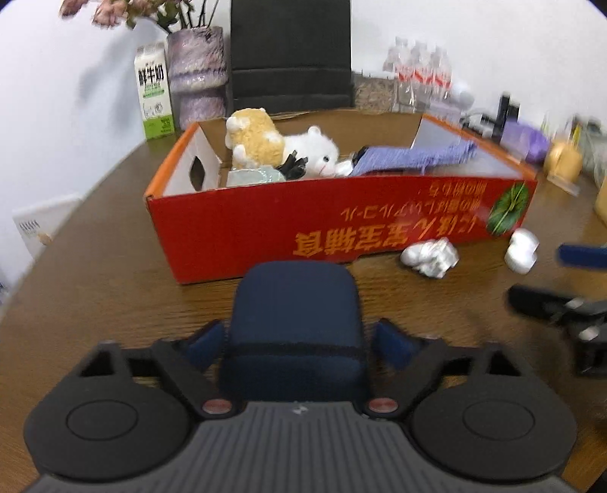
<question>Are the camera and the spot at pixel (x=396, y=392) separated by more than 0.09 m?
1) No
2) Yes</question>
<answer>1</answer>
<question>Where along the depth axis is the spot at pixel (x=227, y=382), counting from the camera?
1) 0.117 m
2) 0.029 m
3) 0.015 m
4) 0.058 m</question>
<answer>1</answer>
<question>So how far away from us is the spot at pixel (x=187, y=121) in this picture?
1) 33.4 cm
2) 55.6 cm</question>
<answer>2</answer>
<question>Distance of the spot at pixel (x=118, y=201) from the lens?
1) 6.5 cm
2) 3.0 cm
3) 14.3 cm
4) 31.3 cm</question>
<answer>4</answer>
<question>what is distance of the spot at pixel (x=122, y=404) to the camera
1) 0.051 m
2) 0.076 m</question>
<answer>1</answer>
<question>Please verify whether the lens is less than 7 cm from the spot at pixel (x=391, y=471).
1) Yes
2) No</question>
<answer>1</answer>
